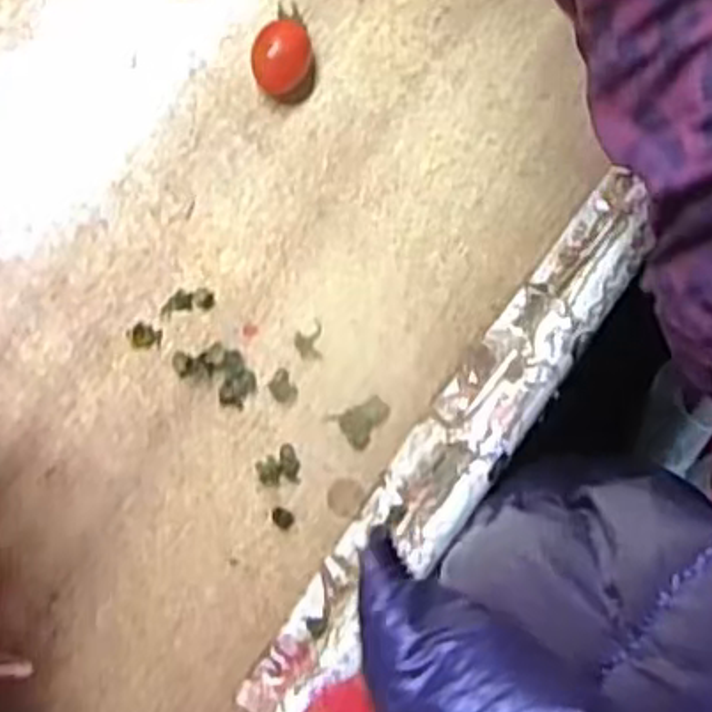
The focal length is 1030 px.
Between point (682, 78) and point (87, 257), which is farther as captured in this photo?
point (87, 257)

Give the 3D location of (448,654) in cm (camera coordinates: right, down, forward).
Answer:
(1.9, 6.0, 21.5)

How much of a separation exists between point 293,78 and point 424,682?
0.34 meters

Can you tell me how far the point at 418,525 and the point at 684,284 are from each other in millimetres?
187

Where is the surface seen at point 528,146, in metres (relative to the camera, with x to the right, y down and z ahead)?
(0.087, -0.105, 0.507)

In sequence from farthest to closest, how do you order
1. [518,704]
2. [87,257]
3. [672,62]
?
1. [87,257]
2. [672,62]
3. [518,704]

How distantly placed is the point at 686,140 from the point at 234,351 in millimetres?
241

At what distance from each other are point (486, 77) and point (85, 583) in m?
0.31

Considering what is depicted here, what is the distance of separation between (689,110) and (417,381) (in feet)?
0.68

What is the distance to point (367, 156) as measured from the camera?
1.652 ft

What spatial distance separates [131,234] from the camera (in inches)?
19.61

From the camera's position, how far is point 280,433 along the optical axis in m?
0.50

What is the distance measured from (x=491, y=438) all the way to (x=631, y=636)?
0.20 meters

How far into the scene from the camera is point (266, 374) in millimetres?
499

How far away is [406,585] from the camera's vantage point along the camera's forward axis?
0.23 meters

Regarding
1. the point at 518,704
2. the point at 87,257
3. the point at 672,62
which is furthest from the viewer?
the point at 87,257

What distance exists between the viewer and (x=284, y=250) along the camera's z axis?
50.2 cm

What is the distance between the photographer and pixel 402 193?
504 mm

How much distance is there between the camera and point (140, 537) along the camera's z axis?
49.7 centimetres

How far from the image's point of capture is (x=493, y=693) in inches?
8.18

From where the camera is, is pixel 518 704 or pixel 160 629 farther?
pixel 160 629

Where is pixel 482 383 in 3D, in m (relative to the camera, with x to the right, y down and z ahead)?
(0.062, 0.013, 0.504)
